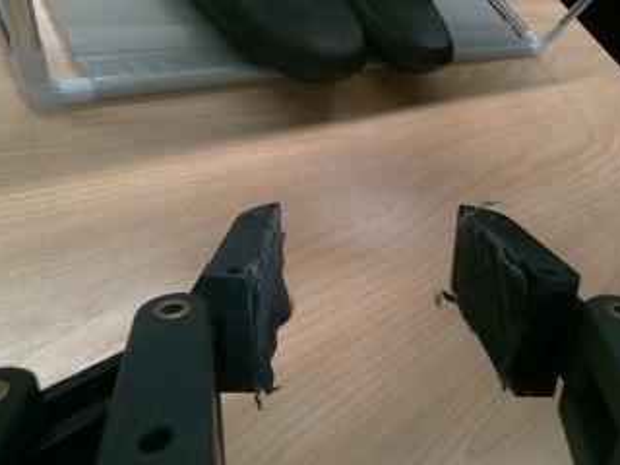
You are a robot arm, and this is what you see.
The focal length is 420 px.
I want to know how far the spot at pixel 578,347 is from the spot at pixel 117,293.
A) 0.161 m
B) 0.100 m
C) 0.257 m
D) 0.063 m
Answer: A
How far off is the spot at pixel 84,411 from whoever took this picture?
A) 0.066 m
B) 0.032 m
Answer: A
What distance is the spot at pixel 603,80 from the camera at?
A) 0.346 m
B) 0.490 m
Answer: B
The spot at pixel 117,293 and the spot at pixel 403,161: which of them is farther from the lens?
A) the spot at pixel 403,161
B) the spot at pixel 117,293
Answer: A
Work out how far the spot at pixel 578,347 is from the camera's viewpoint.
A) 0.069 m
B) 0.113 m
Answer: A
